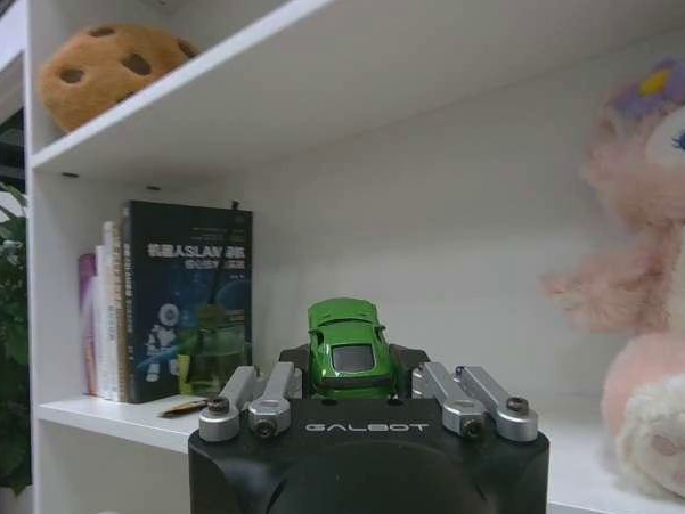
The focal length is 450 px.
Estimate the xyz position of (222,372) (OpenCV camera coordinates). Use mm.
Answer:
(-147, 142, 545)

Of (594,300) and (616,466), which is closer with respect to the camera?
(616,466)

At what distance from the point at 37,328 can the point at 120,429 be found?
9.59 inches

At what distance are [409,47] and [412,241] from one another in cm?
22.5

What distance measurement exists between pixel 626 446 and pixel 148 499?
0.715m

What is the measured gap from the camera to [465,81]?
46.0 centimetres

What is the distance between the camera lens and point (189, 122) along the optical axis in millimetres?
503

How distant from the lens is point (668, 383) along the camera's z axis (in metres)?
0.218

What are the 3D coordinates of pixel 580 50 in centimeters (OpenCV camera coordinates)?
(22.1, -19.1, 41.7)

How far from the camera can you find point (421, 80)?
0.448m

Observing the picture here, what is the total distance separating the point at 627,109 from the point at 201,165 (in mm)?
536

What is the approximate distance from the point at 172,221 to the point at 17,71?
117.1cm

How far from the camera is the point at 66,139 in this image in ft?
1.811

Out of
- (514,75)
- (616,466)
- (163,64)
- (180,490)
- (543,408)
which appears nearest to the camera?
(616,466)

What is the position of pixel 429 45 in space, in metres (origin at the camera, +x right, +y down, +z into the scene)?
(0.074, -0.183, 0.385)

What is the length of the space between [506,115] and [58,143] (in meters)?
0.549

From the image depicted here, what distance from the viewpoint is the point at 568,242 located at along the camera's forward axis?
442 millimetres

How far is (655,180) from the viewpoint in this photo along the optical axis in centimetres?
31.4

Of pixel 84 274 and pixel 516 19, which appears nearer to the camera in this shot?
pixel 516 19

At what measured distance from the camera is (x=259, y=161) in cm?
66.1

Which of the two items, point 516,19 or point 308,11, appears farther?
point 516,19

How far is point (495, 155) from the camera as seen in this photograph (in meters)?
0.485

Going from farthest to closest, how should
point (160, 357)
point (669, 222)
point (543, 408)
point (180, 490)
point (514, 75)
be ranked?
point (180, 490) → point (160, 357) → point (514, 75) → point (543, 408) → point (669, 222)
